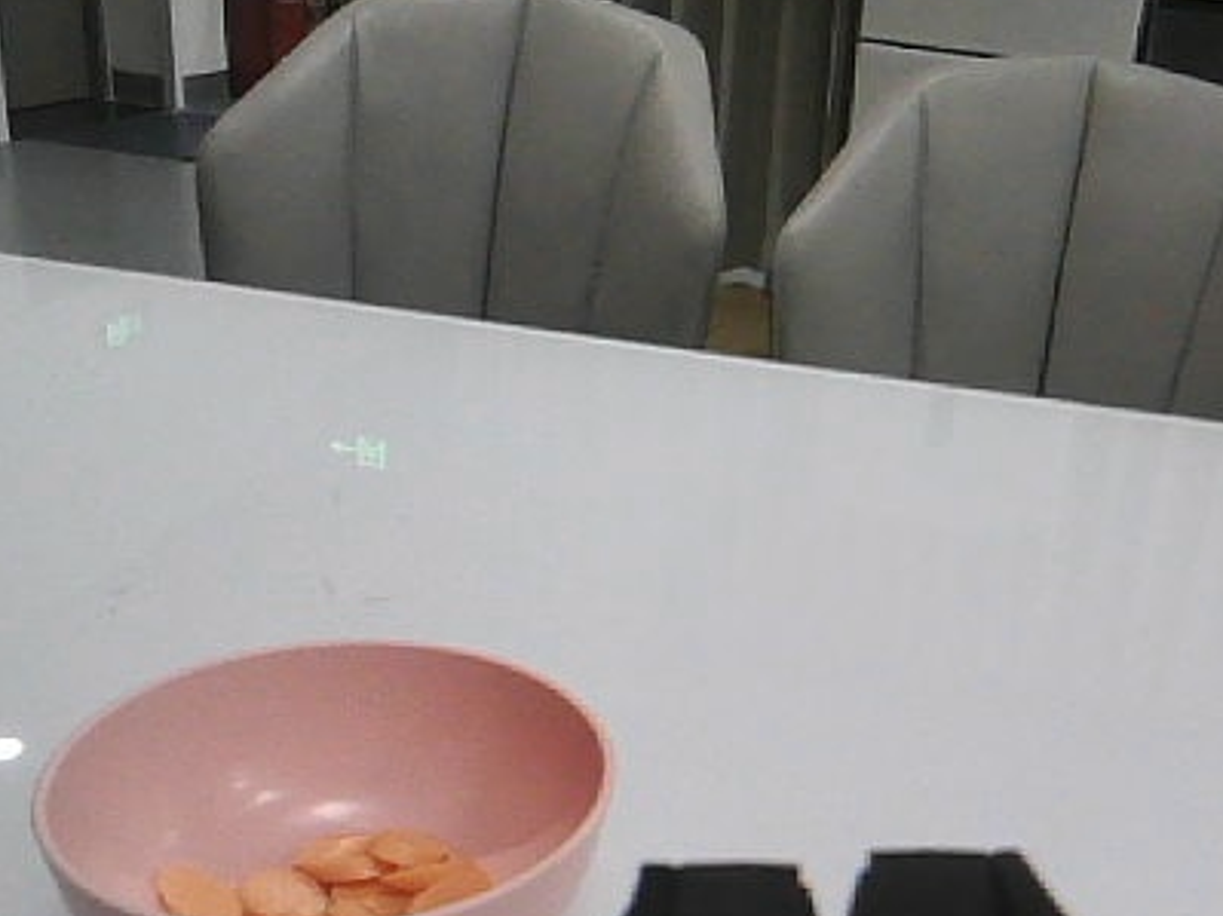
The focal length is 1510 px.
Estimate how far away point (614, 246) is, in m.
1.356
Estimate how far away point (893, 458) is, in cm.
78.6
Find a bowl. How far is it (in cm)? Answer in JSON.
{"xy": [259, 755], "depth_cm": 42.1}
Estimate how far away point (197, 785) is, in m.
0.408
